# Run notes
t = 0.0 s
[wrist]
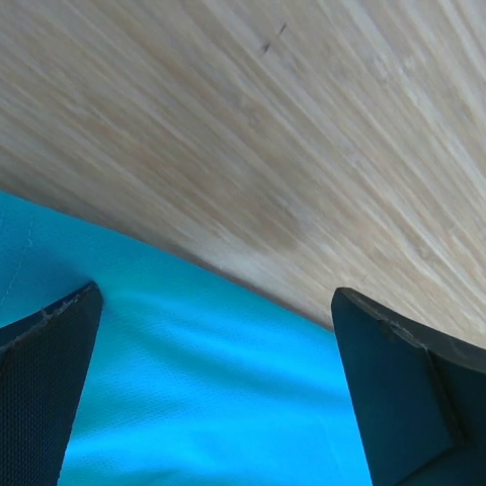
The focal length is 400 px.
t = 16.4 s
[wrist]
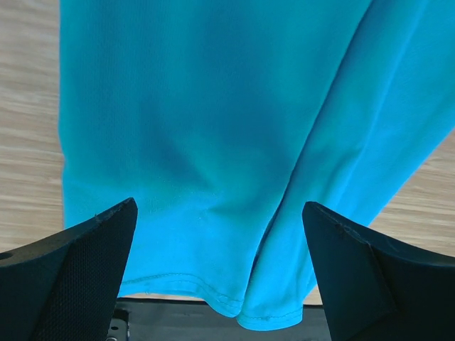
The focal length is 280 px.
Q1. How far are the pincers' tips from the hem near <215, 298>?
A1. 0.107 m

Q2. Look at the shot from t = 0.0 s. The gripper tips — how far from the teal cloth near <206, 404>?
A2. 0.065 m

